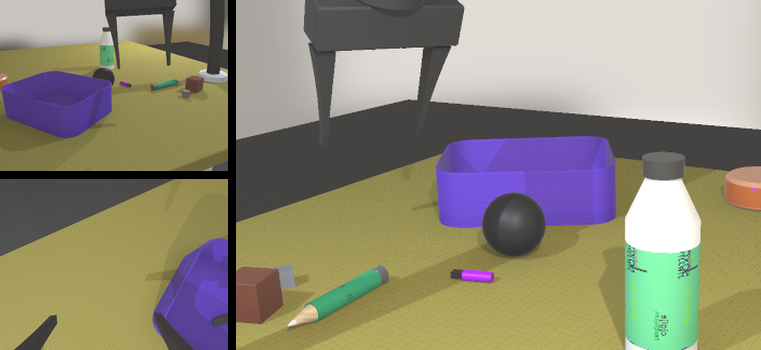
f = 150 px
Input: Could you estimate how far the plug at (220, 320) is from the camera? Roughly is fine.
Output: 10 in.
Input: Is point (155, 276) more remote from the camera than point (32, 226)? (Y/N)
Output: N.
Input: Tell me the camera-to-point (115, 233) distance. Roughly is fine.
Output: 12 in.
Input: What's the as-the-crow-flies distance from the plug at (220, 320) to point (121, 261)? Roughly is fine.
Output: 8 in.
